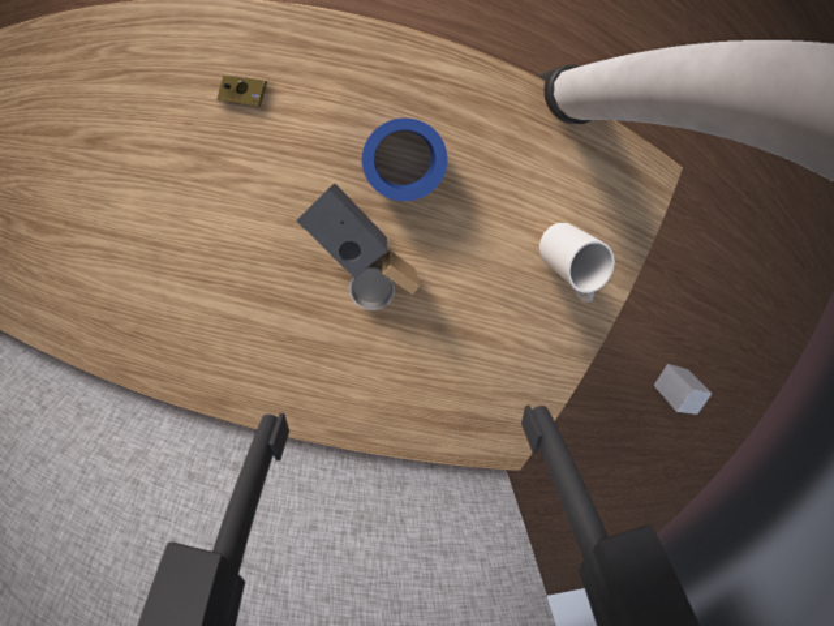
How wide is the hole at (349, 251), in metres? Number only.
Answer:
0.028
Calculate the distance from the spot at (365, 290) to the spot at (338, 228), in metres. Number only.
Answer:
0.129
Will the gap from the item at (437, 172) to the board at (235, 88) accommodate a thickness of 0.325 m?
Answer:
no
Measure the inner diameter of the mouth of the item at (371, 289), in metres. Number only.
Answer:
0.061
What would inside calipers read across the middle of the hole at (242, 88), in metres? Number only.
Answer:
0.019
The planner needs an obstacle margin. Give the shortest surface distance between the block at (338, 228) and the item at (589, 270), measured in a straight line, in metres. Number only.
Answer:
0.235
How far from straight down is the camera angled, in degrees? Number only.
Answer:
28
